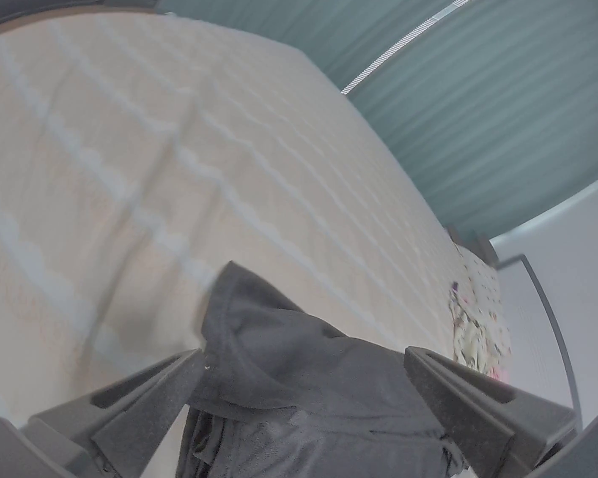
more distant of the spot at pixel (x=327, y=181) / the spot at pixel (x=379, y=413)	spot at pixel (x=327, y=181)
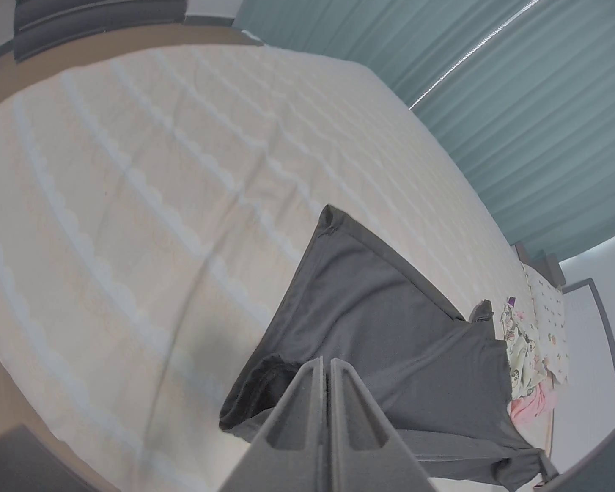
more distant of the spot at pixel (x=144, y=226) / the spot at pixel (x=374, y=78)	spot at pixel (x=374, y=78)
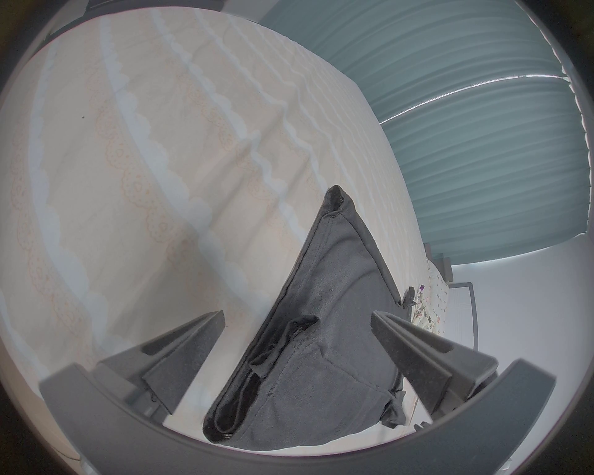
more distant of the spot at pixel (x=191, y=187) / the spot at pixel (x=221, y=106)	spot at pixel (x=221, y=106)
